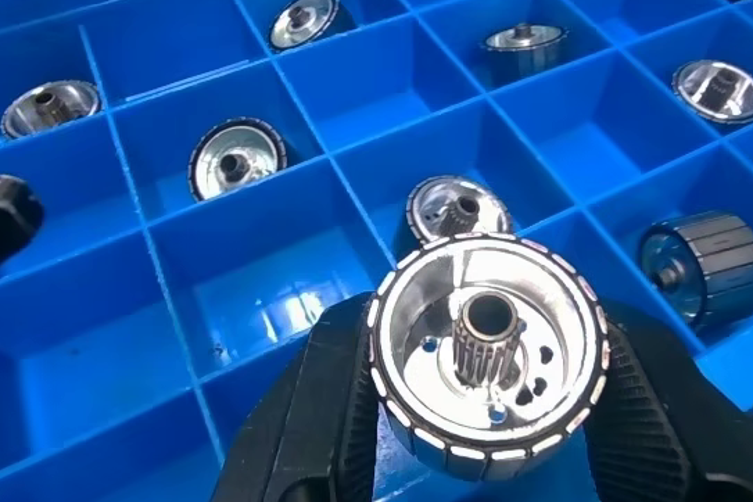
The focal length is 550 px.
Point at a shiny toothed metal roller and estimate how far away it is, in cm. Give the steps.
Position in the image: (488, 341)
Edges: (397, 436), (568, 265)
Size in the image = √((568 - 397)² + (436 - 265)²) = 242 px
Actual size ≈ 3.6 cm
Depth = focal length × actual size / size in the image = 550 × 3.6 / 242 = 8.2 cm
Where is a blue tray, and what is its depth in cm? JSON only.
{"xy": [133, 334], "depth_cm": 17.6}
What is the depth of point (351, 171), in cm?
18.2
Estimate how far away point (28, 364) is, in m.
0.171
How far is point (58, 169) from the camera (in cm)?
18.3
